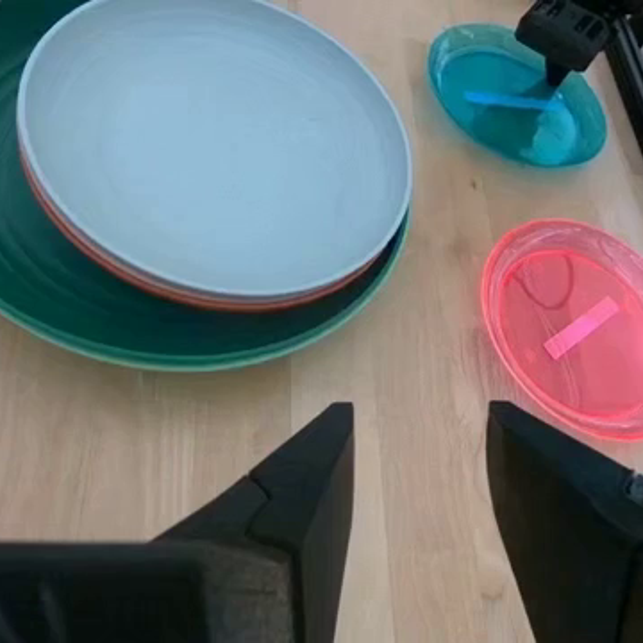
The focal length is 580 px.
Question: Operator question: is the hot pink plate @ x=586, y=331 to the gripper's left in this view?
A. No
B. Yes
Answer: A. No

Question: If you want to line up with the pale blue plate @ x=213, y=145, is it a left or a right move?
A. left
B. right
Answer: A. left

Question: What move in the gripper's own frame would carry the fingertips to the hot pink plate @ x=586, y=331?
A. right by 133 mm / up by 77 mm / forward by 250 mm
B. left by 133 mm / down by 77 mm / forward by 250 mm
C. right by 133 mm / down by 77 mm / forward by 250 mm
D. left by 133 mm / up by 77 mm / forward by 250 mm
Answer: C. right by 133 mm / down by 77 mm / forward by 250 mm

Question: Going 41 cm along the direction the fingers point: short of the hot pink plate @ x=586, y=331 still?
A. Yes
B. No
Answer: B. No

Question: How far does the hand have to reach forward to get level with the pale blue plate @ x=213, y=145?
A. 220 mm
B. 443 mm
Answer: A. 220 mm

